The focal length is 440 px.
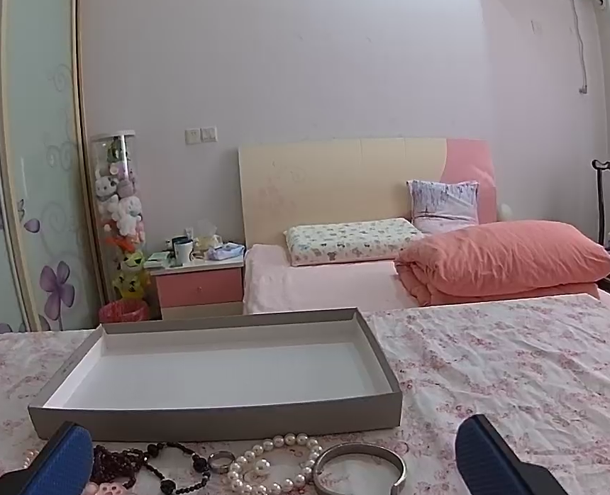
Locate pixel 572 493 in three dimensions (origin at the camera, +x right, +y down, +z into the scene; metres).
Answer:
(0.190, 0.161, 0.224)

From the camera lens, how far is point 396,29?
2.296 meters

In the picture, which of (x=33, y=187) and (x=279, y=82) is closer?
(x=33, y=187)

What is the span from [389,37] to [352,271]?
1.439m

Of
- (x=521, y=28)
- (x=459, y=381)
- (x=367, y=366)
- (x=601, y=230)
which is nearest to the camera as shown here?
(x=459, y=381)

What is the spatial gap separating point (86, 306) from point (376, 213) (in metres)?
1.648

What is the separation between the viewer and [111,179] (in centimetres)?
207.6

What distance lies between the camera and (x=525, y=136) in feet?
8.194

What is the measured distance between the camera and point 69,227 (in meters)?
1.988

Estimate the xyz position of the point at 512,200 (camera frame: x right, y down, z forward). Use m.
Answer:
(1.319, -0.326, 2.563)

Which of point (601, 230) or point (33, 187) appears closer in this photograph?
point (33, 187)

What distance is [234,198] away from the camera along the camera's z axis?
2381mm

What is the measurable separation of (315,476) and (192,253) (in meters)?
2.013

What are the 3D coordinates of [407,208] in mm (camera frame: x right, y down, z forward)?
(571, -226, 2398)

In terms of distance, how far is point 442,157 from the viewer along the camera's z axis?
238.7 cm

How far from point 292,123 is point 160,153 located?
0.739m

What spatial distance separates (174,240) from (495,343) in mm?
2012

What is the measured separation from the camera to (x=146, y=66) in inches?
86.07

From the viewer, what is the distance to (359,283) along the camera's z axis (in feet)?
5.548

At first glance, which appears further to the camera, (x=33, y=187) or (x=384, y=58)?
(x=384, y=58)

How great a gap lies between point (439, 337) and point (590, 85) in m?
3.016

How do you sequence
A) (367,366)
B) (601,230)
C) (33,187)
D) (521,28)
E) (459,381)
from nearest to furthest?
1. (459,381)
2. (367,366)
3. (33,187)
4. (601,230)
5. (521,28)

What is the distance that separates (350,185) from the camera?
235.6 centimetres
